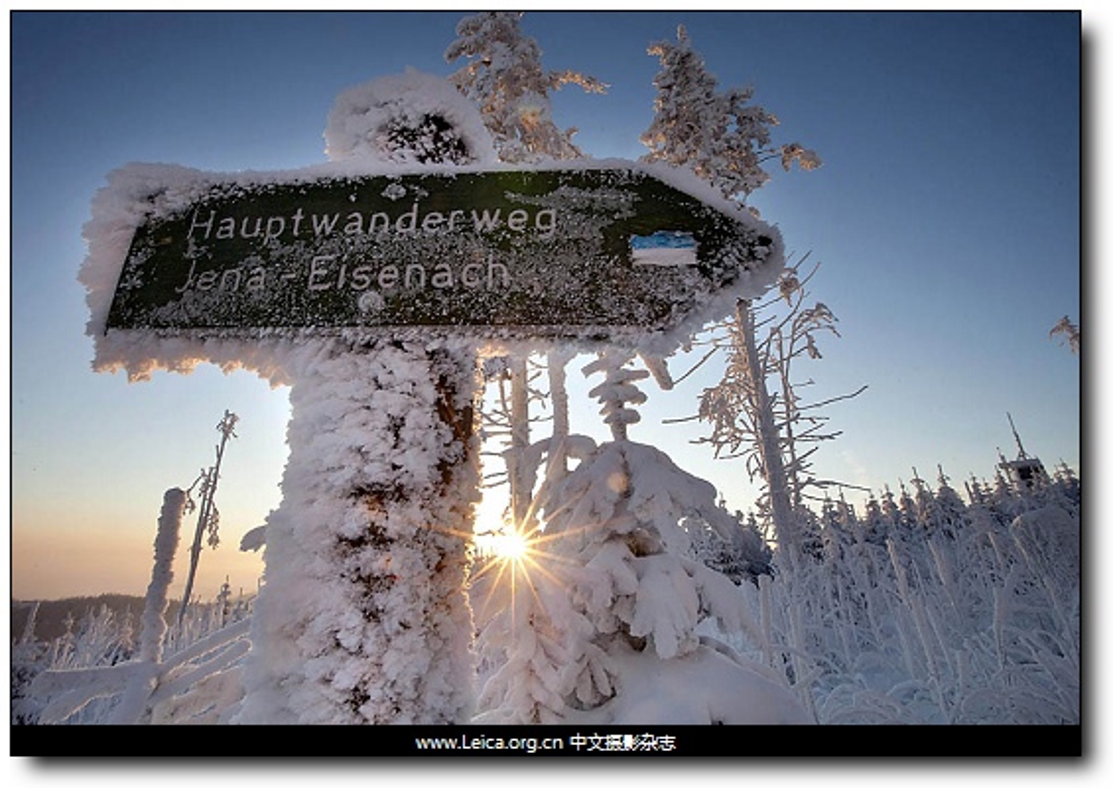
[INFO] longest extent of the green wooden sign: 740 mm
